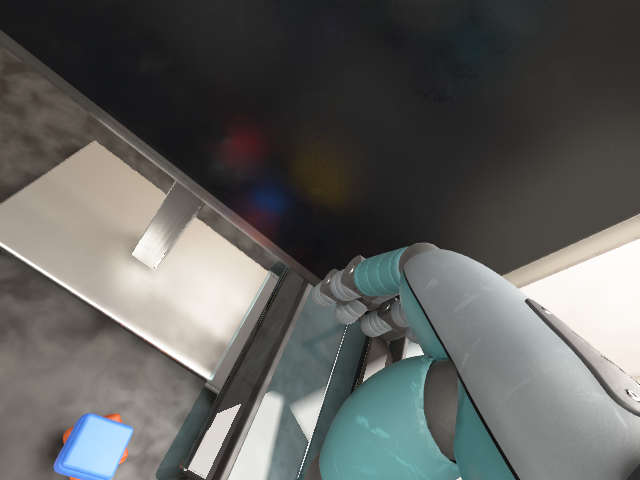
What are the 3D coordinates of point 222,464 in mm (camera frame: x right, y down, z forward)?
(-103, 236, 422)

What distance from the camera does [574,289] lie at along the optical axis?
7.036 ft

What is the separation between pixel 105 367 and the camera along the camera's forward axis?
0.508 metres

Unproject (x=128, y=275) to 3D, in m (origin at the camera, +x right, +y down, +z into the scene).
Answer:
(-0.270, 0.050, 0.564)

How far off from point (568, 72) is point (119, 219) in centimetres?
57.4

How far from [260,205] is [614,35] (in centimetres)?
30.4

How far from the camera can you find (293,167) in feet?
1.202

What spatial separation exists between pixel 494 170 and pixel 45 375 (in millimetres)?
527

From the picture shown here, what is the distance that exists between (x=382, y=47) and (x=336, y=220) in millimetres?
164

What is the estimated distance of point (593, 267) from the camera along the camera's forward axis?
2.022 metres

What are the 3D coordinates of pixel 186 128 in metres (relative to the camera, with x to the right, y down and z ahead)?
(-0.125, -0.104, 0.375)

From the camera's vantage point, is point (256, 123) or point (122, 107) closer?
point (256, 123)

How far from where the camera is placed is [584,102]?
10.27 inches

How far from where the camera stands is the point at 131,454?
481 mm

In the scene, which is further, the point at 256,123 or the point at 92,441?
the point at 92,441

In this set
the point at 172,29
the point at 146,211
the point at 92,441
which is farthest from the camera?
the point at 146,211

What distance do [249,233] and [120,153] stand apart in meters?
0.348

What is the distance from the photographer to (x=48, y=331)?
1.607 feet

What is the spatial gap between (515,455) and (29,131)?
72.6cm

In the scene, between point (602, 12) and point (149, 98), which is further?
point (149, 98)

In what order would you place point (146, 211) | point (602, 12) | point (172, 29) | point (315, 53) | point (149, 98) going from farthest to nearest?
point (146, 211), point (149, 98), point (172, 29), point (315, 53), point (602, 12)

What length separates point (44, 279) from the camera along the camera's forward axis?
514 mm

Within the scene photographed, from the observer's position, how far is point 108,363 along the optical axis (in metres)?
0.512
